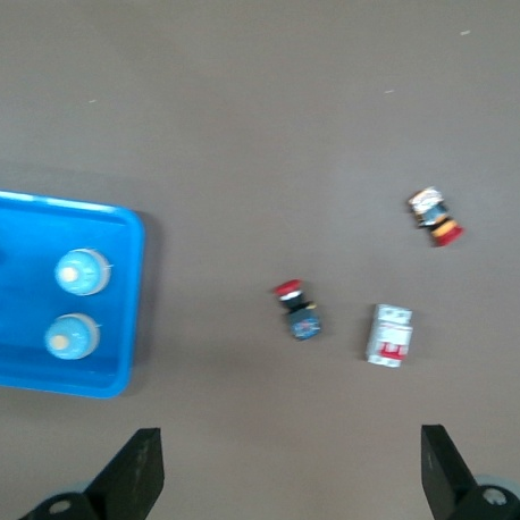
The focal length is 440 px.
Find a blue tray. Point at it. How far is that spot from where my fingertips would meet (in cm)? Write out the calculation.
Where the fingertips would meet: at (291, 434), depth: about 16.4 cm
Blue tray: at (14, 295), depth: about 61.5 cm
Forward = object depth - fingertip depth = 61.5 - 16.4 = 45.1 cm
Right of the fingertips: about -42.2 cm
Down from the fingertips: about -2.9 cm
Straight-line distance = sqrt(forward^2 + right^2 + down^2) = sqrt(45.1^2 + (-42.2)^2 + (-2.9)^2) = 61.8 cm
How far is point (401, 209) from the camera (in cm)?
60.4
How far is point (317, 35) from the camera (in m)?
0.585
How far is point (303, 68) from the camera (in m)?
0.589
